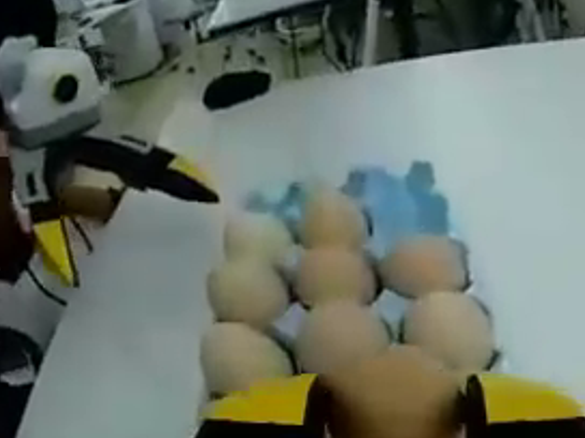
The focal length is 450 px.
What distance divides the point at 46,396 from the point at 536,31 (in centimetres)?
232.4

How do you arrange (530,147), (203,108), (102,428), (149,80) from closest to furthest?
(102,428) < (530,147) < (203,108) < (149,80)

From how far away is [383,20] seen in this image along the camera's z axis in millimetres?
1922

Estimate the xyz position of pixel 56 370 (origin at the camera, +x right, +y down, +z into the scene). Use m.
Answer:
(-0.181, 0.115, 0.296)

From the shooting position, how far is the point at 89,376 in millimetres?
284

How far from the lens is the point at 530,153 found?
35.6 cm

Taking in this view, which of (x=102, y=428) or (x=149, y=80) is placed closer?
(x=102, y=428)

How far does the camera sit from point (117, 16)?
333.4 centimetres

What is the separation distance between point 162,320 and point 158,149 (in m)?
0.136

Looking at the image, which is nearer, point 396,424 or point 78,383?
point 396,424

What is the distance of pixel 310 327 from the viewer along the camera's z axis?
207mm

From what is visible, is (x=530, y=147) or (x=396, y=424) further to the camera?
(x=530, y=147)

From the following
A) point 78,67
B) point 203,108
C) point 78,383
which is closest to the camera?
point 78,383

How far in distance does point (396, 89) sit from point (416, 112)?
0.250ft

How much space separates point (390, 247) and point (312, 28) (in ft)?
7.209

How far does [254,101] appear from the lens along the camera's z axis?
0.605 metres

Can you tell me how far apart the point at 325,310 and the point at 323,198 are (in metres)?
0.093

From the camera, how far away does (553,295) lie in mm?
236

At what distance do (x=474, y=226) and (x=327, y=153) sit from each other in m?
0.179

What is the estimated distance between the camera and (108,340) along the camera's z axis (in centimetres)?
30.8

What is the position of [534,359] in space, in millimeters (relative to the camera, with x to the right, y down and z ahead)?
(124, 79, 209)

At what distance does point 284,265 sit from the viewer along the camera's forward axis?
10.48 inches

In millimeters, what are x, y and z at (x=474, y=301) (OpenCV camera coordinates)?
(84, 41, 201)
